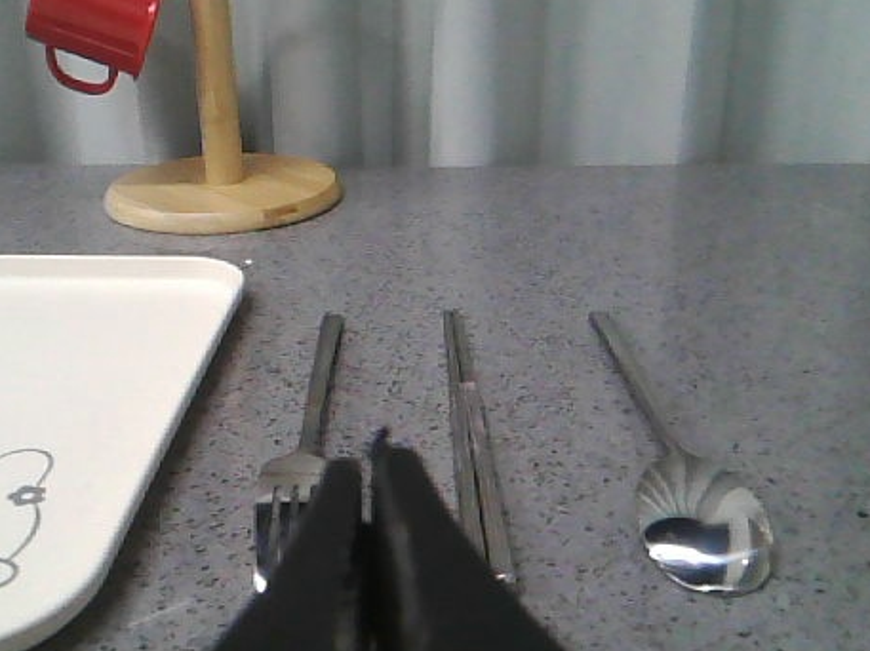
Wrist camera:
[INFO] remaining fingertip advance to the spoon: 13.0 cm
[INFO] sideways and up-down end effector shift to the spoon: 9.7 cm right; 9.5 cm down
